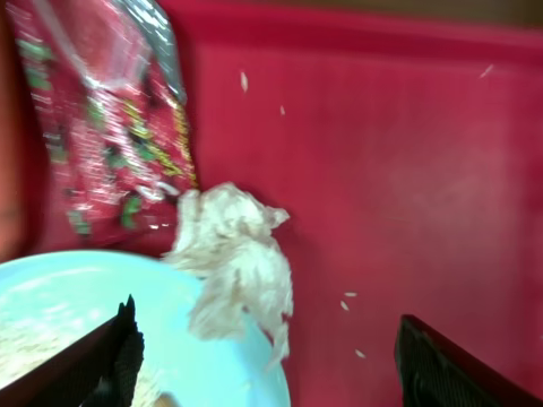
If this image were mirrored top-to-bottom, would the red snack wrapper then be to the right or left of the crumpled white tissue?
left
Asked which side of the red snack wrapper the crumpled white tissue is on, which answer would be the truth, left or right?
right
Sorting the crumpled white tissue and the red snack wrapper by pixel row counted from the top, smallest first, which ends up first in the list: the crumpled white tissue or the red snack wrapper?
the red snack wrapper
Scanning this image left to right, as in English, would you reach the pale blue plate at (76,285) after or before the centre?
before
